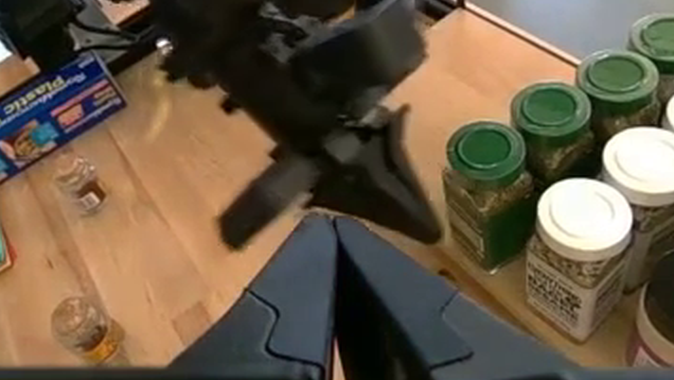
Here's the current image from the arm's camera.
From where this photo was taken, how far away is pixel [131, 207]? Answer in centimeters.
61.3 centimeters
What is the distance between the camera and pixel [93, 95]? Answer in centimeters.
67.8 centimeters
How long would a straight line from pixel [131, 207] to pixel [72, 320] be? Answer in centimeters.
14.9 centimeters
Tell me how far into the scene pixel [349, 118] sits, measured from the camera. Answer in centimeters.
33.5 centimeters
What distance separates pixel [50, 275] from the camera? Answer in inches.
23.0 inches
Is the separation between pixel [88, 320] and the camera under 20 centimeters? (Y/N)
N
